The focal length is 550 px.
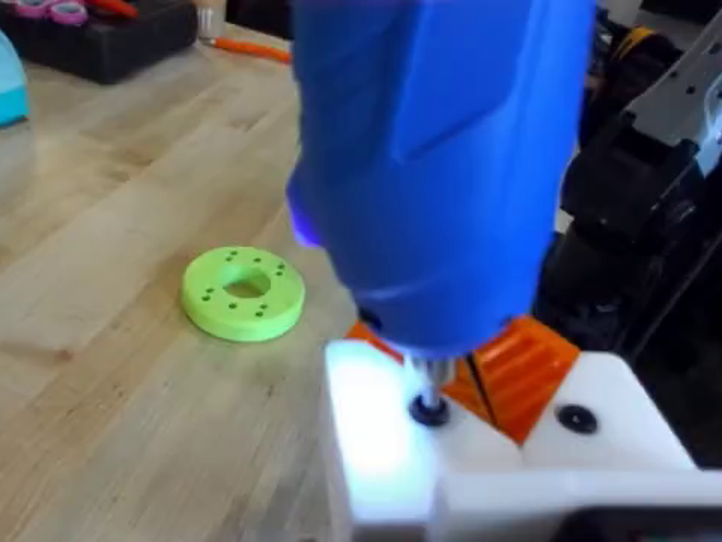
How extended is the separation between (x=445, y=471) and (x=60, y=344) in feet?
1.031

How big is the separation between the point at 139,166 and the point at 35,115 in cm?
13.9

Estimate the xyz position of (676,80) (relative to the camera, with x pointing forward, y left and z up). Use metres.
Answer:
(0.400, -0.217, 0.131)

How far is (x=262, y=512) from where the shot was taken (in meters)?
0.280

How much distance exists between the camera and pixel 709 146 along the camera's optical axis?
1.295ft

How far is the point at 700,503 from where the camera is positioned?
0.075 m

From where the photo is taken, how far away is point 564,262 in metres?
0.441

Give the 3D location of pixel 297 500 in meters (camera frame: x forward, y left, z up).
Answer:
(0.290, 0.034, -0.123)

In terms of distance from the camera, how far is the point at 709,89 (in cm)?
38.9

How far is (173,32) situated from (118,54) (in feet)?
0.398

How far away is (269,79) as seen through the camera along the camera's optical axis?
74.7 centimetres

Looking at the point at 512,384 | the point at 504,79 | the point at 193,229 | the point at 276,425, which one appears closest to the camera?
the point at 504,79

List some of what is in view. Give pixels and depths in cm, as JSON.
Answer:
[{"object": "lime-green disc", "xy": [244, 292], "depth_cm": 39.6}]

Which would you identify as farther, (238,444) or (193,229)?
(193,229)

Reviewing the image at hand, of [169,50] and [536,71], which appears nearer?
[536,71]

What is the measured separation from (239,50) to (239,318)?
58.2 centimetres

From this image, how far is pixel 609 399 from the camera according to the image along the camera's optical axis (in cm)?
10.2

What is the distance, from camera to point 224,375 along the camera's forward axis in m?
0.340
